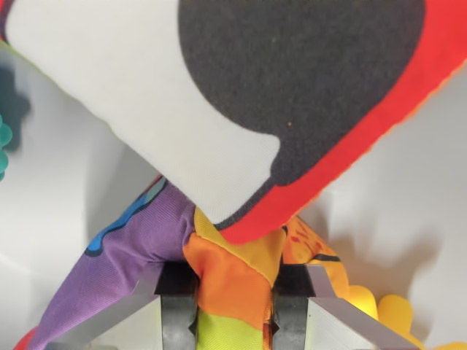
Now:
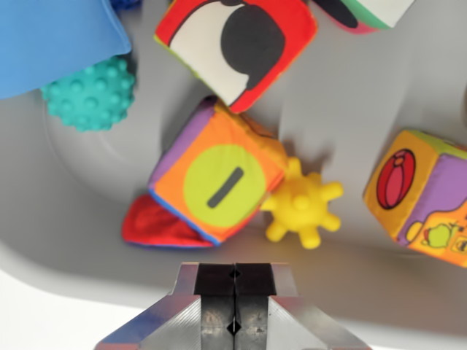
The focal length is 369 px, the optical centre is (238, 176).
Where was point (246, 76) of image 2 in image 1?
[275, 140]
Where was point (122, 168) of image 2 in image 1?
[15, 284]
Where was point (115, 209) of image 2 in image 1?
out of view
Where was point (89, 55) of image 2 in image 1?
out of view
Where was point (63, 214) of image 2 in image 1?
out of view
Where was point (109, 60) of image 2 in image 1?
out of view
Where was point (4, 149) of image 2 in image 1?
out of view
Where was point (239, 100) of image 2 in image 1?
[250, 212]
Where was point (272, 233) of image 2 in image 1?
out of view
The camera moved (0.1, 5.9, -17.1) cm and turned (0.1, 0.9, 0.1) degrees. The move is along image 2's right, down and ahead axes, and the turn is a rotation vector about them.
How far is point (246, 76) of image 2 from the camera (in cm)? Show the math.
In image 1: (275, 140)
Lens distortion: small
With the camera's turn undone = (275, 140) rotated by (-0.1, -0.9, -0.1) degrees = (269, 141)
Parallax in y = 141 − 76 = 65 px
Pixels from centre = 141 − 176 = -35 px
Depth = (focal length × move down − pixels from centre × move ahead) / parallax = (369 × 5.9 − (-35) × (-17.1)) / 65 = (2177.1 − 598.5) / 65 = 1578.6 / 65 = 24.3 cm
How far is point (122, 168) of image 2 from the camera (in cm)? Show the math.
In image 1: (15, 284)
Lens distortion: small
With the camera's turn undone = (15, 284) rotated by (-0.1, -0.9, -0.1) degrees = (7, 286)
Parallax in y = 286 − 168 = 118 px
Pixels from centre = 286 − 176 = 110 px
Depth = (focal length × move down − pixels from centre × move ahead) / parallax = (369 × 5.9 − 110 × (-17.1)) / 118 = (2177.1 − (-1881)) / 118 = 4058.1 / 118 = 34.4 cm
